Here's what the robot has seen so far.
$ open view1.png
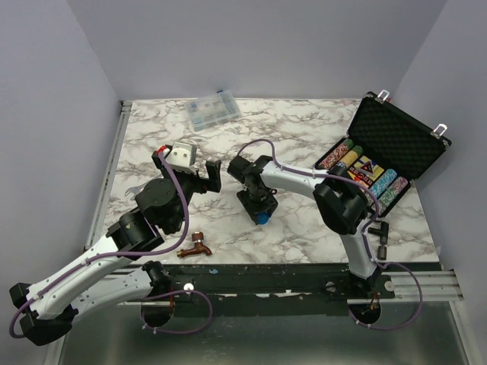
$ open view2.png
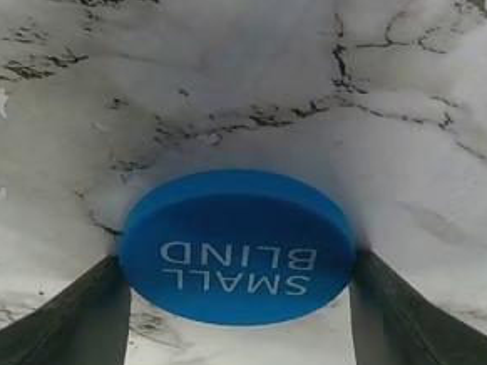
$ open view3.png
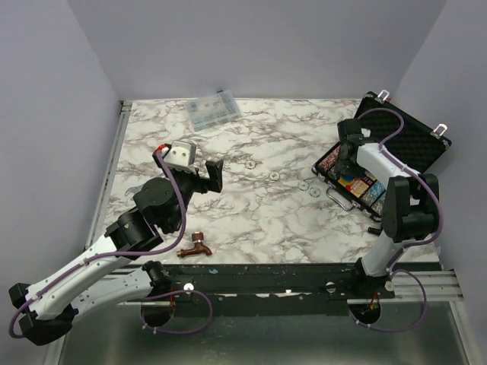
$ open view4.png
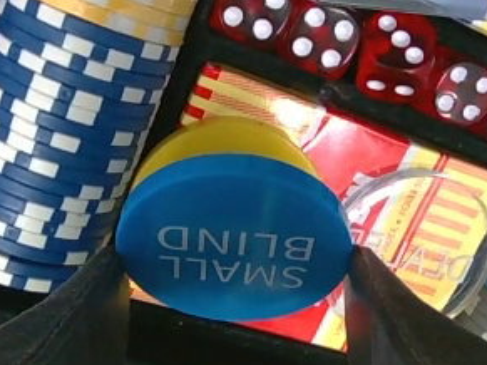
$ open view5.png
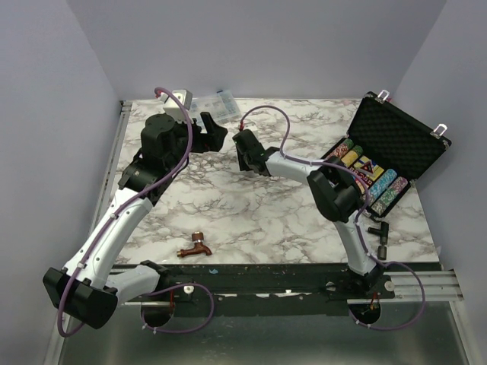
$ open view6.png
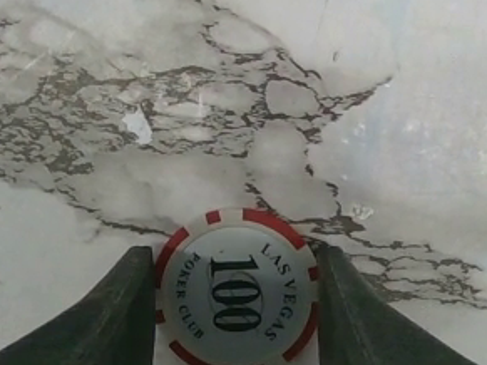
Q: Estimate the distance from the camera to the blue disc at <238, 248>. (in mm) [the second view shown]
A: Depth: 133 mm.
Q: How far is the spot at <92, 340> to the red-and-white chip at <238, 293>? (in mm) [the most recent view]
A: Around 59 mm, point to point.
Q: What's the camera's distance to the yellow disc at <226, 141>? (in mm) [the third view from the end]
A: About 138 mm from the camera.
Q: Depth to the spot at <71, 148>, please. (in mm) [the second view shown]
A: 122 mm or so.
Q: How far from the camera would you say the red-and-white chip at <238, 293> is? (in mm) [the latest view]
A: Looks like 149 mm.
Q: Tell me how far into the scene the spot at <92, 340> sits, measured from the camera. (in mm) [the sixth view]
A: I'd say 94 mm.
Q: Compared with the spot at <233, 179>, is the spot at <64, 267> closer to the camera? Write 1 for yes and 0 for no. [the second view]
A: 0
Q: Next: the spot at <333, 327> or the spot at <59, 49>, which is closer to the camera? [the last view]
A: The spot at <333, 327> is closer to the camera.
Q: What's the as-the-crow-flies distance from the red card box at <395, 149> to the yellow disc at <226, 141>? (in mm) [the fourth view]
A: ~53 mm
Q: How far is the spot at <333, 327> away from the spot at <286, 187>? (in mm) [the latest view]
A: ~53 mm
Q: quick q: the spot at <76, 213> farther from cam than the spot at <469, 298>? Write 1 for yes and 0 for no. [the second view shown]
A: 0
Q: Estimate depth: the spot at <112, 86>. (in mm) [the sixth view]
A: Somewhere near 152 mm.
